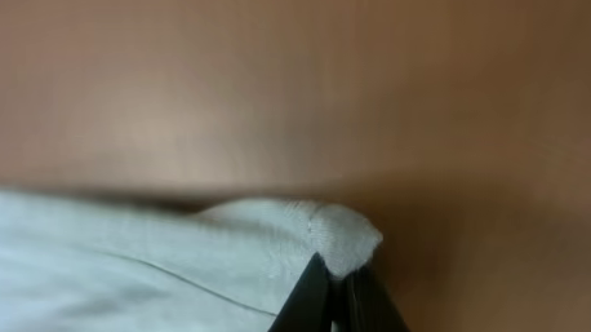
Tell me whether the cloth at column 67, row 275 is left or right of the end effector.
left
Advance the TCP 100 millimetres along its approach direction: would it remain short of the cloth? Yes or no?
no
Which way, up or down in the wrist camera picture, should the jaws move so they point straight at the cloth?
down
